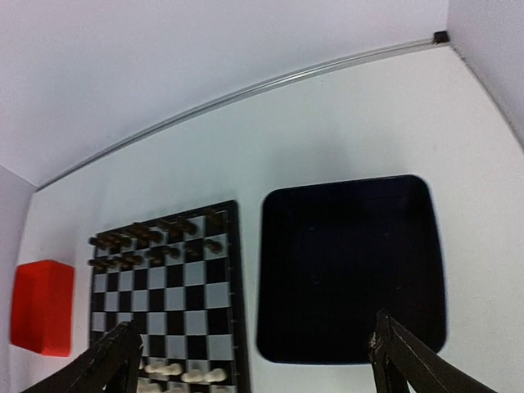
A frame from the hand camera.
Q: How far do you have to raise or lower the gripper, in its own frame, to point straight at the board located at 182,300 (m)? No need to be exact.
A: 0.19 down
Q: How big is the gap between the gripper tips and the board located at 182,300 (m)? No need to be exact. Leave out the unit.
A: 0.28
